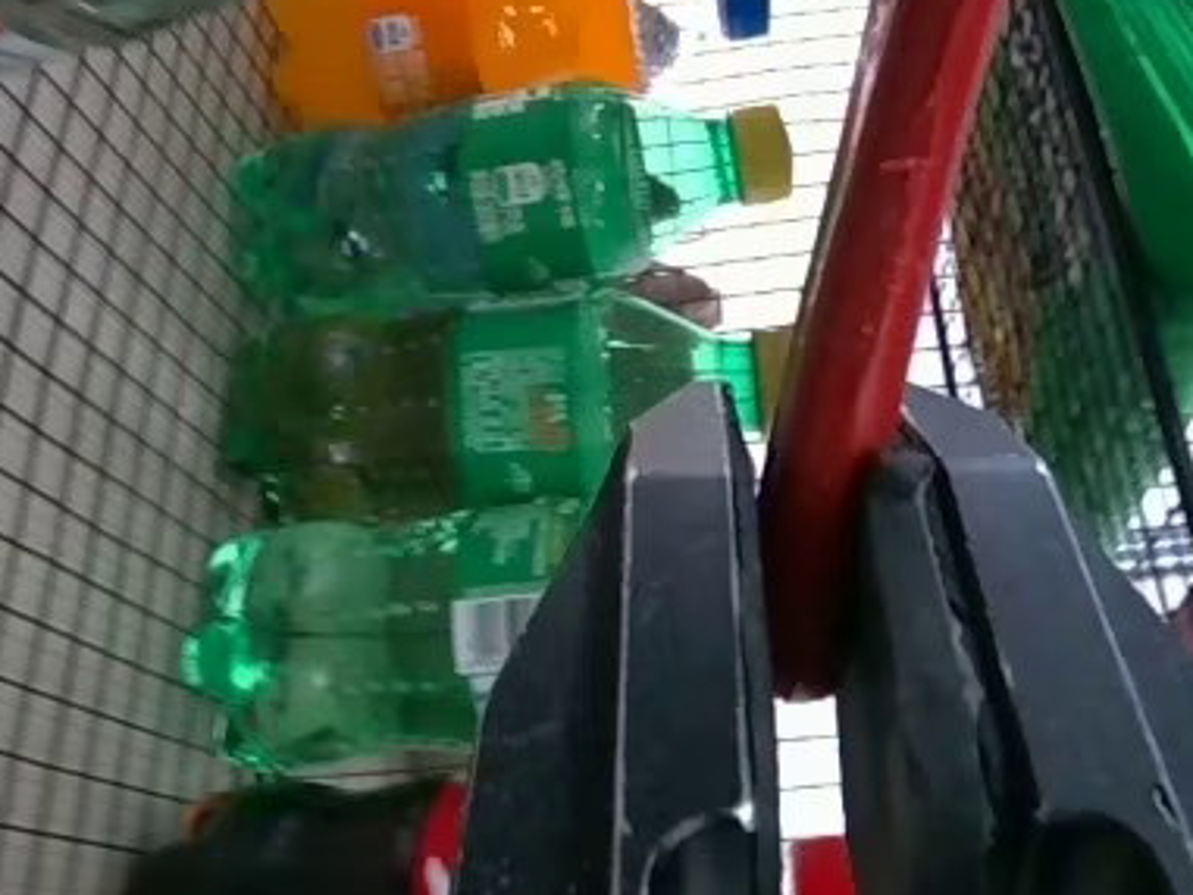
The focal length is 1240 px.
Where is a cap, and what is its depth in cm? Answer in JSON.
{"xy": [759, 132], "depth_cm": 37.5}
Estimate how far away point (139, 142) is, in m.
0.323
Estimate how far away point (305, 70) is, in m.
0.410
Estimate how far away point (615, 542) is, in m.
0.074
